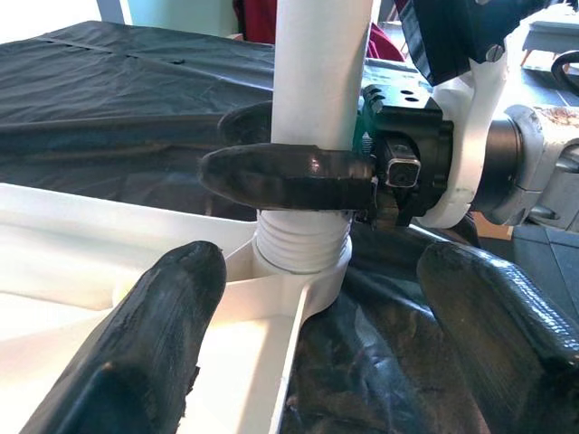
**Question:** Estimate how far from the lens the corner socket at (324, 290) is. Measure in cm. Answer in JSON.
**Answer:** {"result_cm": 20.3}

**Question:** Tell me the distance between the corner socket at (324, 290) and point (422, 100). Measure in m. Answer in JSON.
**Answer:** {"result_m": 0.109}

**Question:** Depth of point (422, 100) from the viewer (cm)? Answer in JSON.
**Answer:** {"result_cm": 14.5}

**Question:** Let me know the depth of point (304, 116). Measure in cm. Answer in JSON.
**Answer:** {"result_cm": 14.3}

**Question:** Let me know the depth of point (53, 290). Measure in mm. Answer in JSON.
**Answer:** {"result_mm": 211}

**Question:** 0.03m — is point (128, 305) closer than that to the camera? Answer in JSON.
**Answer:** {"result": false}

